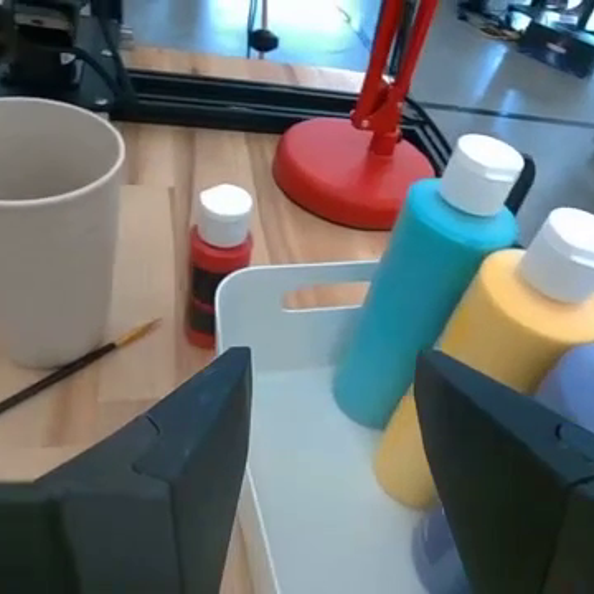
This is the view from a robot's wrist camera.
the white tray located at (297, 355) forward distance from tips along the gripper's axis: 19 cm
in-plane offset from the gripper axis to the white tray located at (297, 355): left 1 cm; down 8 cm
